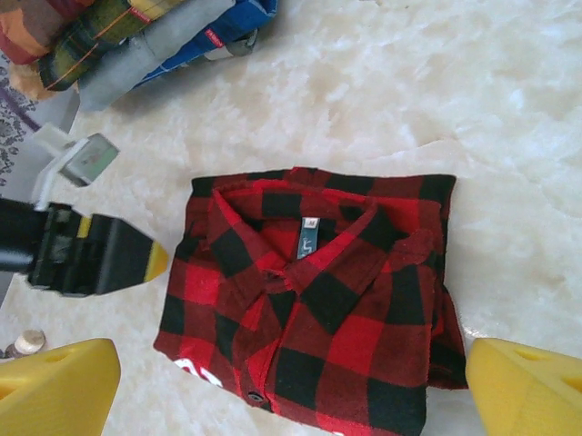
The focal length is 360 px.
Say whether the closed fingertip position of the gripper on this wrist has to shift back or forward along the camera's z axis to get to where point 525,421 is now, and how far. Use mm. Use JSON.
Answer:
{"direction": "back", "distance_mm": 21}

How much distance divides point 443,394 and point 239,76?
39.4 centimetres

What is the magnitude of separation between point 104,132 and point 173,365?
0.389 metres

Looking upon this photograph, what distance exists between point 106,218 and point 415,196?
9.11 inches

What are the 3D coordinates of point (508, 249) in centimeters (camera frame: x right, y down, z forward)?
(15.8, 2.0, 25.7)

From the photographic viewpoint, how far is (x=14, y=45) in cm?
41.9

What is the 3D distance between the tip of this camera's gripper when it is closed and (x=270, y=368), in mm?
195

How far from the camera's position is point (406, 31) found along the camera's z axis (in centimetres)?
33.7

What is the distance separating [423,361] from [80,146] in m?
0.305

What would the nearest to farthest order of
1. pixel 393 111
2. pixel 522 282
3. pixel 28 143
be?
pixel 522 282
pixel 393 111
pixel 28 143

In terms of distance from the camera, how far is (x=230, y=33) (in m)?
0.398

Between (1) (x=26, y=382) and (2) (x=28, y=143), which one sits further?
(2) (x=28, y=143)

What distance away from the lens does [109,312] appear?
0.464 metres

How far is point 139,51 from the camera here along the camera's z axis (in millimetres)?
406

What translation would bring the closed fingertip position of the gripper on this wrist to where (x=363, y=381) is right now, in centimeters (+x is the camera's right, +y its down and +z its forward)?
(4.6, 6.8, 13.8)

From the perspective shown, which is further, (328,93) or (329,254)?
(328,93)

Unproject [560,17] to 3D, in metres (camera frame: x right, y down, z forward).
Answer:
(0.208, -0.158, 0.273)

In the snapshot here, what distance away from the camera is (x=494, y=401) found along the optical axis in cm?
8.3

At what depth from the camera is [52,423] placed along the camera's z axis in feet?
0.226

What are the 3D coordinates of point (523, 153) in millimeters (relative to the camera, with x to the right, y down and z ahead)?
(174, -52, 266)

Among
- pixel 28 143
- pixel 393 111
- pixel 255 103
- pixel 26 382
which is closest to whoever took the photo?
pixel 26 382

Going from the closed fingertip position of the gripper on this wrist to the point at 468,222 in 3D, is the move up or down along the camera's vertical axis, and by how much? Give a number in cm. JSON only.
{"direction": "up", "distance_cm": 3.4}

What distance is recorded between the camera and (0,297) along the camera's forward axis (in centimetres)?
65.5

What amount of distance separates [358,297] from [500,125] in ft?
0.574

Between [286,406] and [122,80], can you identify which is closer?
[286,406]

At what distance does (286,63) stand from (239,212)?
0.192m

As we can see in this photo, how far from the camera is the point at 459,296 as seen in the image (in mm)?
266
